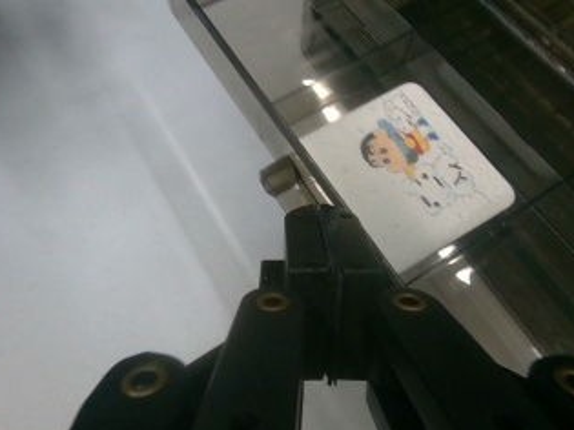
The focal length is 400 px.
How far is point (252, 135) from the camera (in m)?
0.23
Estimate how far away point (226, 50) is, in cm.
13.2
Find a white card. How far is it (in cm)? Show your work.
Location: (421, 188)
Edge pixels: (363, 107), (458, 236)
Size in the image = √((458 − 363)² + (236 − 107)²) = 160 px
True size ≈ 5.4 cm
Depth = focal length × true size ÷ size in the image = 400 × 5.4 ÷ 160 = 13.5 cm
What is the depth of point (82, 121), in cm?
23.0
